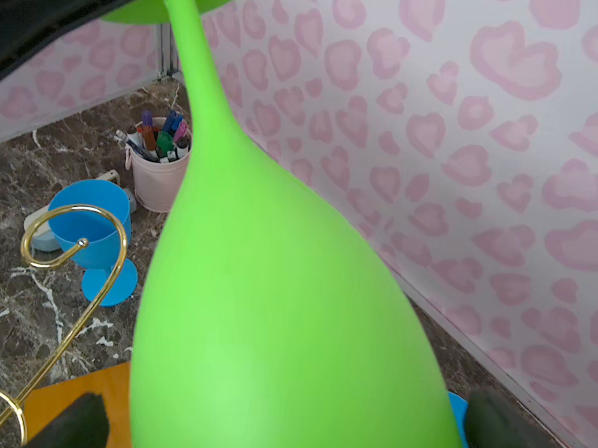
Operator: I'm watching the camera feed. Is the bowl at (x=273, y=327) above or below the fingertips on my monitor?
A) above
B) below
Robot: A
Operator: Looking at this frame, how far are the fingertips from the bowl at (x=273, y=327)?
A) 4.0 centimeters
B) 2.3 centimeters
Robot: A
